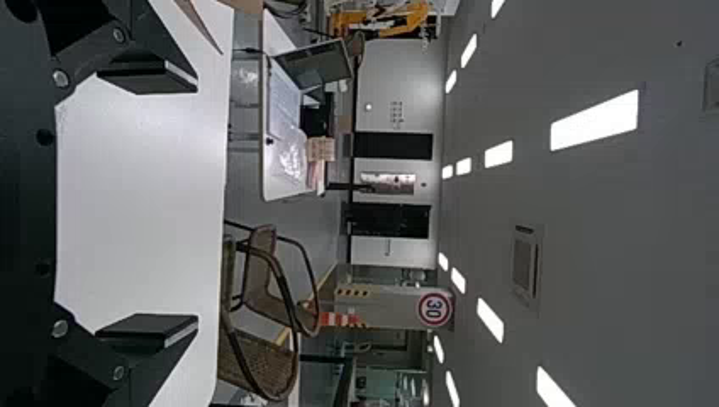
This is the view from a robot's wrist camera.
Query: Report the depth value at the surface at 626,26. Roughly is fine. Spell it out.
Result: two hundred fifty-eight centimetres
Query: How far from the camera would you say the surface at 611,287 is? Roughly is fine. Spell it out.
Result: two hundred sixty-one centimetres
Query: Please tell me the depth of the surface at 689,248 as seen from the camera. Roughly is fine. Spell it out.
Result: one hundred ninety-six centimetres
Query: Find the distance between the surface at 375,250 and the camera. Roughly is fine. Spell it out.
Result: nine hundred thirty-nine centimetres
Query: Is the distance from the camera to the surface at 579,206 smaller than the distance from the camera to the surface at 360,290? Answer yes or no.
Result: yes
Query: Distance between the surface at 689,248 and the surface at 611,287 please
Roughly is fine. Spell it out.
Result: seventy-four centimetres
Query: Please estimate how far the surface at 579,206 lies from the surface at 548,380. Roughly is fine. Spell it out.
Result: one hundred sixty-nine centimetres
